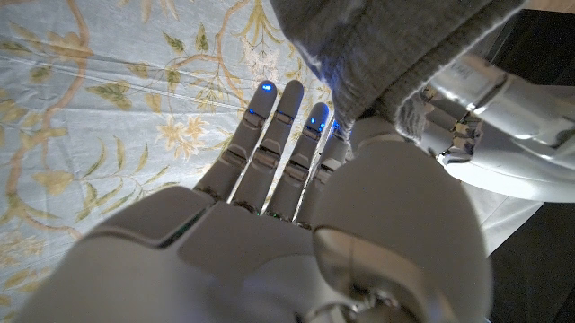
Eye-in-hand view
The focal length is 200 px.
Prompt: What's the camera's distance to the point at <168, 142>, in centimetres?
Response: Looks like 42.5 cm.

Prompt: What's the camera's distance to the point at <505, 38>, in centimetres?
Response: Looks like 131.7 cm.

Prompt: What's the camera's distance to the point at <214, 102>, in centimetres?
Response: Looks like 45.7 cm.

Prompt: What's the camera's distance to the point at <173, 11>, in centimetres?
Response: Looks like 33.5 cm.

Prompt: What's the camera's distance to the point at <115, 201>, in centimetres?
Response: Looks like 40.1 cm.

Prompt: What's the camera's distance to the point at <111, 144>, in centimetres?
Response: Looks like 35.5 cm.

